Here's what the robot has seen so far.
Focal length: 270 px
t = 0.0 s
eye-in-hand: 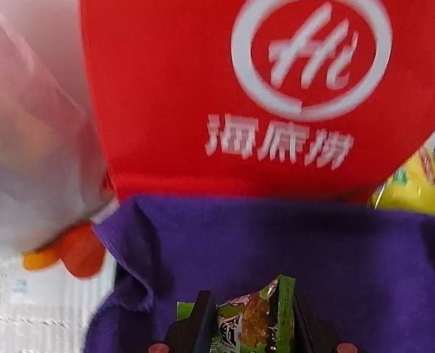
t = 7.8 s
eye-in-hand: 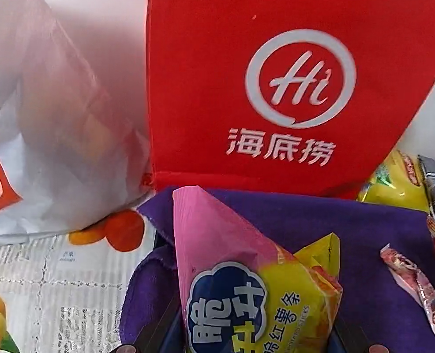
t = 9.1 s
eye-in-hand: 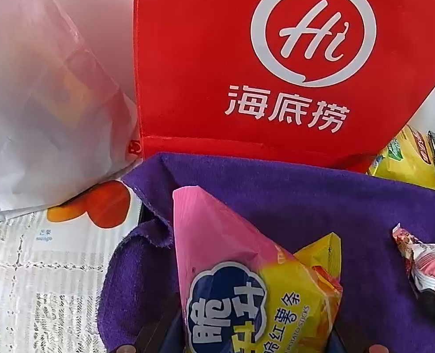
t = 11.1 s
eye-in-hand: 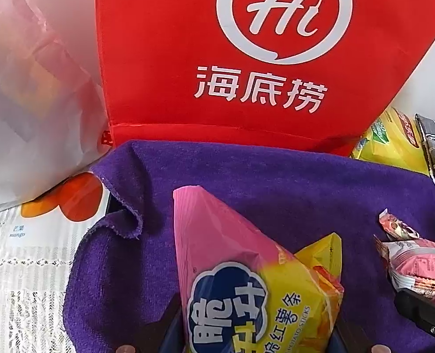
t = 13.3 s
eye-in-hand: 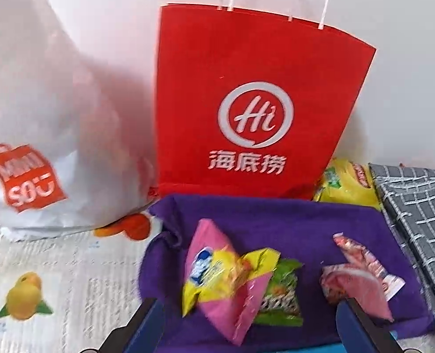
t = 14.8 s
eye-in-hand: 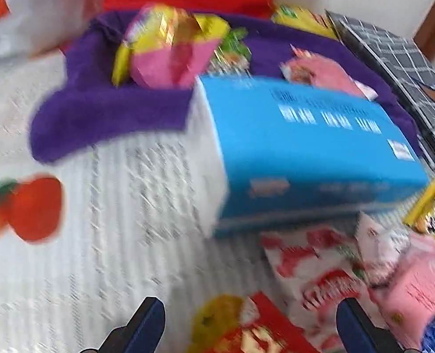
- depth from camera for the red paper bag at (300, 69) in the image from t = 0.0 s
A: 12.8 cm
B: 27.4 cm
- A
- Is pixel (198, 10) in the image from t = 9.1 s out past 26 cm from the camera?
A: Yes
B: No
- B
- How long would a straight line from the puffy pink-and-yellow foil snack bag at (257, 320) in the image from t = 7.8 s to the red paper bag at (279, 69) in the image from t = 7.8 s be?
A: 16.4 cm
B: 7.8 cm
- A
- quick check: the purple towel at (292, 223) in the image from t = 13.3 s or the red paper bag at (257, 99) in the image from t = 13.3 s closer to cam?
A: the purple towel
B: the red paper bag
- B
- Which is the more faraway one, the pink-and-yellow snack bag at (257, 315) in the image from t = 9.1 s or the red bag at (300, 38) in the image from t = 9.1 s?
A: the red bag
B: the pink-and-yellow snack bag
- A
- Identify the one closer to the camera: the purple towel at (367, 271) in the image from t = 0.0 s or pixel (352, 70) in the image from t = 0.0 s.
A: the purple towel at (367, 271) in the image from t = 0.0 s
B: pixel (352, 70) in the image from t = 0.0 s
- B
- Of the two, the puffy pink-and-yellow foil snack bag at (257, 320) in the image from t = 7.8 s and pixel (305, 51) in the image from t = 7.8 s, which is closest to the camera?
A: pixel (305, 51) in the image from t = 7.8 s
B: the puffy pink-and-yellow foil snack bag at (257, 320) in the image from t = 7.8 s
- B
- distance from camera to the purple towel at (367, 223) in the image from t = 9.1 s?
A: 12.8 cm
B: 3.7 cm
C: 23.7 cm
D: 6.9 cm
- C
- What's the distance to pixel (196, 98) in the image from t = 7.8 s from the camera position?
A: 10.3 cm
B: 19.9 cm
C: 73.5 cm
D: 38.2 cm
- B
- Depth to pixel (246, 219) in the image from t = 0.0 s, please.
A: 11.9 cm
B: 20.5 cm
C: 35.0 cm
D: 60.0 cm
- B
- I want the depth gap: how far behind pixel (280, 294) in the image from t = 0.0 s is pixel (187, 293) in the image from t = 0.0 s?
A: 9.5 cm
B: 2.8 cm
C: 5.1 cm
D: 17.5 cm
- A
